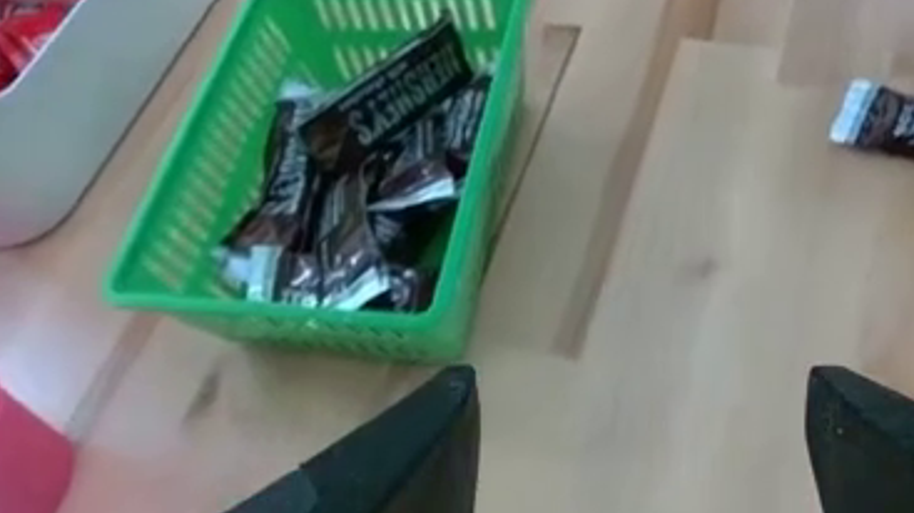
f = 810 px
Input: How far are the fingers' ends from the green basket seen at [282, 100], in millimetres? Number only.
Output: 256
